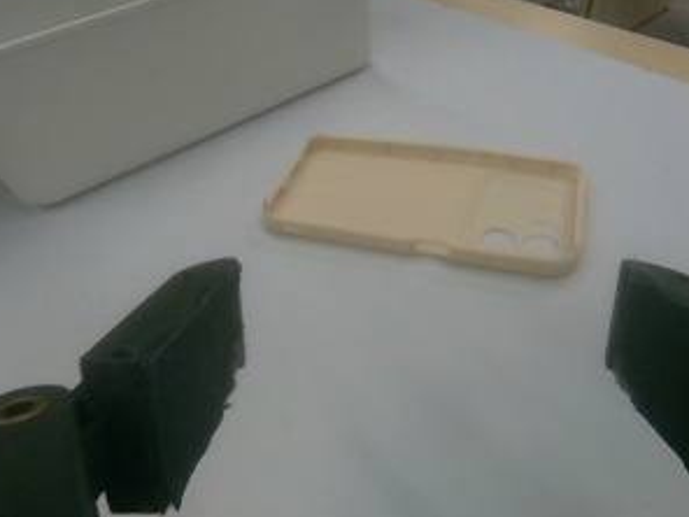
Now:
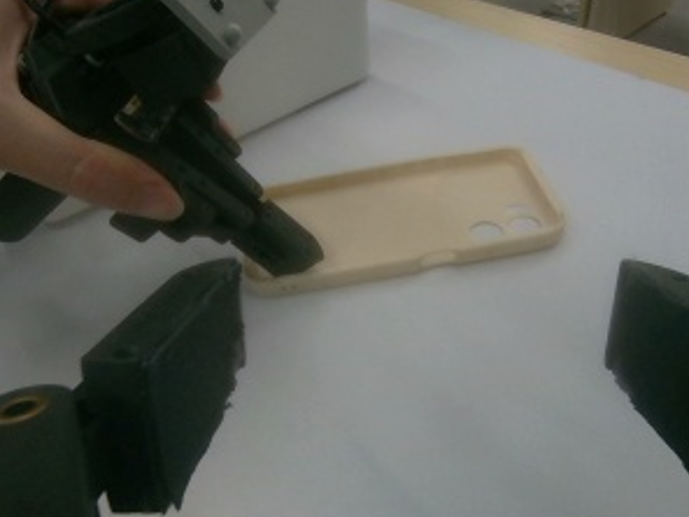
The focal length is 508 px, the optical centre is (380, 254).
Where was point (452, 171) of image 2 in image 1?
[454, 160]
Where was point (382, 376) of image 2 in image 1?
[381, 366]
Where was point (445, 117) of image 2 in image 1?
[448, 106]
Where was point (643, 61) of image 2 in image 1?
[648, 54]
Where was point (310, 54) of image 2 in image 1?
[312, 39]
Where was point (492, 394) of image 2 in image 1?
[492, 387]
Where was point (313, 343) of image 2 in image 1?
[311, 332]
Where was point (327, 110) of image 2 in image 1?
[328, 97]
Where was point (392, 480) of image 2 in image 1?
[389, 472]
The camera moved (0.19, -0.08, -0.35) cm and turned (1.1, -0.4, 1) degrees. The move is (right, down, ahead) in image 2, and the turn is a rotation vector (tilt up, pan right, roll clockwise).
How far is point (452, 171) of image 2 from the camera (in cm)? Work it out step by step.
In image 1: (454, 160)
Lens distortion: small
With the camera's turn undone = (454, 160) rotated by (-1.1, 0.4, -1) degrees = (456, 169)
Disparity in x = 456 − 452 = 4 px, too small to triangulate
Depth by eye ≈ 30.9 cm
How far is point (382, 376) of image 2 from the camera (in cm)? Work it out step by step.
In image 1: (381, 366)
Lens distortion: small
With the camera's turn undone = (381, 366) rotated by (-1.1, 0.4, -1) degrees = (387, 376)
Disparity in x = 387 − 382 = 5 px, too small to triangulate
Depth by eye ≈ 21.8 cm
